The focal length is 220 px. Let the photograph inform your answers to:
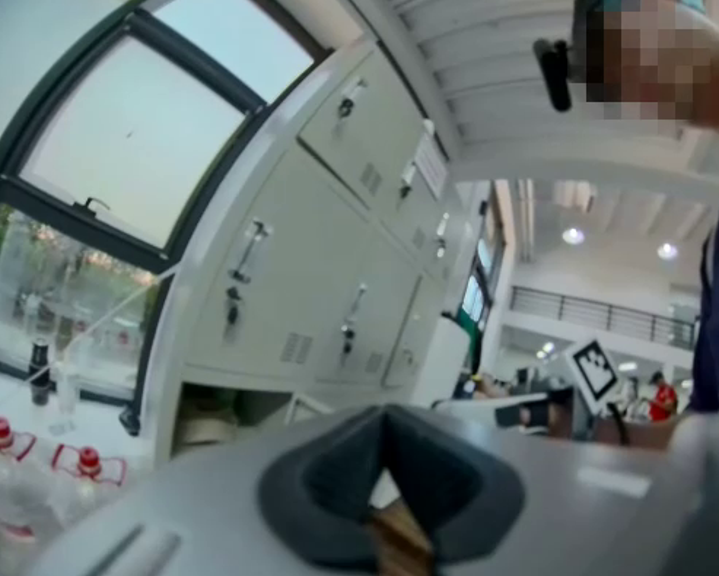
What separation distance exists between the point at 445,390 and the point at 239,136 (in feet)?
5.388

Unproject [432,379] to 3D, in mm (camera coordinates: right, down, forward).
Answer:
(343, 441, 960)

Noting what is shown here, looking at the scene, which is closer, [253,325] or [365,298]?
[253,325]

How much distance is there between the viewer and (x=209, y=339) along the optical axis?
328 millimetres

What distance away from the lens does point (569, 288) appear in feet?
14.107

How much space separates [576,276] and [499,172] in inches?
212.57

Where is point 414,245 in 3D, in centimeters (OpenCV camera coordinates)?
(18.5, -14.4, 71.7)

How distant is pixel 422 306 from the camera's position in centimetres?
80.8

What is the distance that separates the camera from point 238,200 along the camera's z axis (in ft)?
1.085

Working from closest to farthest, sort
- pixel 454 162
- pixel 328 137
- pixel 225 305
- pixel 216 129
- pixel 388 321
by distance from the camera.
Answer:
pixel 225 305 → pixel 328 137 → pixel 388 321 → pixel 216 129 → pixel 454 162

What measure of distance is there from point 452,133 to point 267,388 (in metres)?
2.028

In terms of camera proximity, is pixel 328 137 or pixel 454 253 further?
pixel 454 253

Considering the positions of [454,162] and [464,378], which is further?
[464,378]

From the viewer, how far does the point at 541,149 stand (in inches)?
45.34

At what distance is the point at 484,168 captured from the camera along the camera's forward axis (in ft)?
4.931

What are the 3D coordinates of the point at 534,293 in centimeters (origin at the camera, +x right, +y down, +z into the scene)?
(480.7, 12.8, 498.3)

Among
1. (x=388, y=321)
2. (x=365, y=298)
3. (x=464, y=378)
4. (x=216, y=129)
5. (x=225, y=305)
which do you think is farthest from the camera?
(x=464, y=378)

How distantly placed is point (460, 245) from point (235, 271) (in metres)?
0.981

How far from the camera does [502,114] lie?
3.969ft

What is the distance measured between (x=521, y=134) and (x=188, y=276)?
216.4cm

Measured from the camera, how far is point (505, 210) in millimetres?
4264

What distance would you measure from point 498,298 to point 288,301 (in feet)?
19.361

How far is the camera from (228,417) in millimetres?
500
